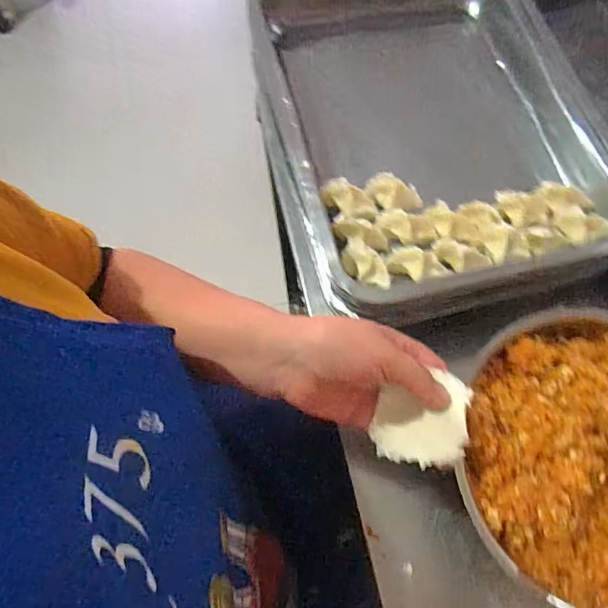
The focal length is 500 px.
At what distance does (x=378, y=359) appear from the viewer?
33.6 cm

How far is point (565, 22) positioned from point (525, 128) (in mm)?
190

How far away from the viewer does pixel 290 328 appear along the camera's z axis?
0.35 meters

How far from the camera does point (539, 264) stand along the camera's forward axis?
1.323 feet

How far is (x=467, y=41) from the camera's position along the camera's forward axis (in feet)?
1.99

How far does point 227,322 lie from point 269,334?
0.124 ft

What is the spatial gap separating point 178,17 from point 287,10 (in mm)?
128

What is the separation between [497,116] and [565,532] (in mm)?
466

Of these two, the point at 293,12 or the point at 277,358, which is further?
the point at 293,12

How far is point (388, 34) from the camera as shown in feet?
2.01

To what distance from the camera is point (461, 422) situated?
350mm

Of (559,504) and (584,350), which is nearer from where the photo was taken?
(559,504)

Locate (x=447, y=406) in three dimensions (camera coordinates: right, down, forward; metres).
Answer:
(0.105, 0.075, 0.357)

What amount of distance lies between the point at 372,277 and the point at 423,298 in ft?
0.17

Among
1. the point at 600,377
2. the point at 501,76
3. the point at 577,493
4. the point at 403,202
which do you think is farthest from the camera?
the point at 501,76

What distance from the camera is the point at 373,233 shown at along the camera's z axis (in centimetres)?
43.0

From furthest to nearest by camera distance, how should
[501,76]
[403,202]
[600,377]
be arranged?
1. [501,76]
2. [403,202]
3. [600,377]

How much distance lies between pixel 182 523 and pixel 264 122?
513 millimetres

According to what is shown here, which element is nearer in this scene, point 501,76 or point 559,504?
point 559,504

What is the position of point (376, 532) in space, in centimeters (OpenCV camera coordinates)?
(6.2, 19.5, 41.9)

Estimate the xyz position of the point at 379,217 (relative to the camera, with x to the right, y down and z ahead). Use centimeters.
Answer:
(6.7, -7.6, 44.1)

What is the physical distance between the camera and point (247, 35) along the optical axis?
56.9 centimetres

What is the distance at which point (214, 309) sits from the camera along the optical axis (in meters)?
0.38
